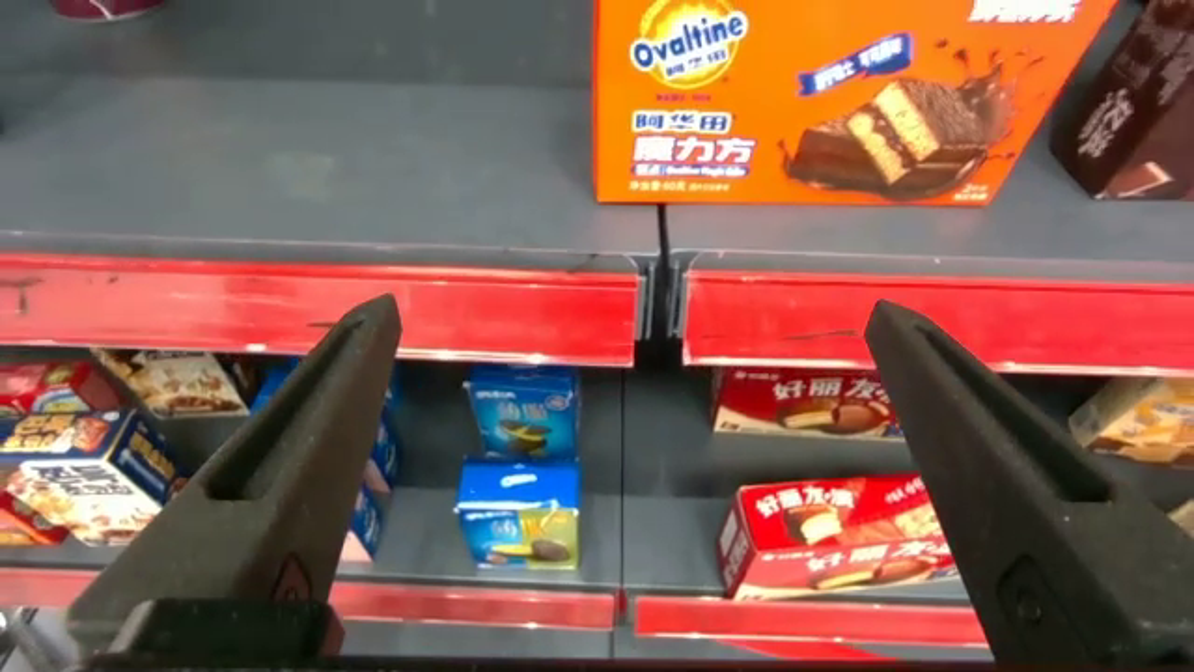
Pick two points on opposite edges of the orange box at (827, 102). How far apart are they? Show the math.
Physical size ≈ 16.9 cm
Edges: (596, 102), (1051, 102)
Apparent size = 1051 - 596 = 455 px
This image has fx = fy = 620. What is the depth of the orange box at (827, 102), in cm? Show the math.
Distance = focal length · physical size / apparent size = 620 · 16.9 / 455 = 23.0 cm
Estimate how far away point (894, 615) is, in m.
0.529
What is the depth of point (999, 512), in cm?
8.4
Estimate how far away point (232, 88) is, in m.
0.345
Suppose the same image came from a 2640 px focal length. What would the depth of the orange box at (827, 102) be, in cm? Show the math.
Distance = focal length · physical size / apparent size = 2640 · 16.9 / 455 = 98.1 cm
